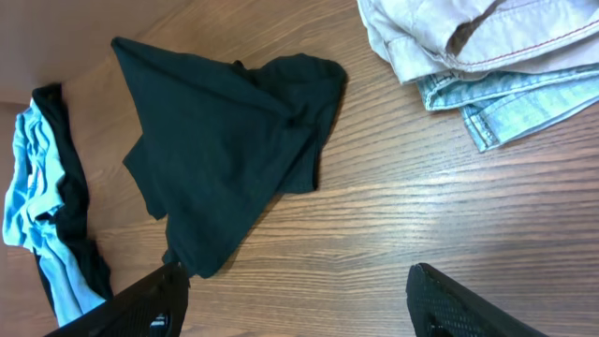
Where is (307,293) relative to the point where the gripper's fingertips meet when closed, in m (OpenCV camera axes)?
(0.013, 0.115, 0.265)

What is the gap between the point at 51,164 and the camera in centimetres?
66.6

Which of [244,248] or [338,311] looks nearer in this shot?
[338,311]

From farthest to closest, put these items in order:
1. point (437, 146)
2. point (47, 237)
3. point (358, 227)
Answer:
point (47, 237) → point (358, 227) → point (437, 146)

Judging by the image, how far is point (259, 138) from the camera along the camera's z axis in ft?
1.31

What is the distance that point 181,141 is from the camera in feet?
1.43

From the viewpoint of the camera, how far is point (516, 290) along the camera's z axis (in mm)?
260

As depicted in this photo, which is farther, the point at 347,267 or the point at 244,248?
the point at 244,248

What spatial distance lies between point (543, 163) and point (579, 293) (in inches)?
4.19

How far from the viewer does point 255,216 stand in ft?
1.32

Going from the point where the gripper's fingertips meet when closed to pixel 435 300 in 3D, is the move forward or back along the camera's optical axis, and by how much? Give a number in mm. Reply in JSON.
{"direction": "back", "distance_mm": 19}

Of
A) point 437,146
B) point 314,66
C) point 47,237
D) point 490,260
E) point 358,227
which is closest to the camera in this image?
point 490,260

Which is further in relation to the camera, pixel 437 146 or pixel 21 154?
pixel 21 154

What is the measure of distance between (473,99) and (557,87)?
0.191 ft

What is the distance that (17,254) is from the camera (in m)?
0.78

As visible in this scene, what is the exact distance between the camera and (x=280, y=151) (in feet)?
1.26

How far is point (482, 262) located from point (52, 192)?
0.77 meters

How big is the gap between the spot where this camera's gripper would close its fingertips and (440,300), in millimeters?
41

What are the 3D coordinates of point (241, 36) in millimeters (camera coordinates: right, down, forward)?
(-83, -198, 458)

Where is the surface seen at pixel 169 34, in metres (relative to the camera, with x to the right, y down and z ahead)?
(-0.232, -0.243, 0.551)

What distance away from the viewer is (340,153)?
1.172 feet

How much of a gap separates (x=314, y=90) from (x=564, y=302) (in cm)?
30.6

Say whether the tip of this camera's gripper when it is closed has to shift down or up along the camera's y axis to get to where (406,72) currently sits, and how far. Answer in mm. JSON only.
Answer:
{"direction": "up", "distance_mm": 114}

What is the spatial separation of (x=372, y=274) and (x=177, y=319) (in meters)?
0.27

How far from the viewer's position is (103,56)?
66.1 cm

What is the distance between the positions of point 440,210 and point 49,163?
0.79 m

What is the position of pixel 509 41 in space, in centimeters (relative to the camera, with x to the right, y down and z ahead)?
(15.5, -9.1, 21.8)
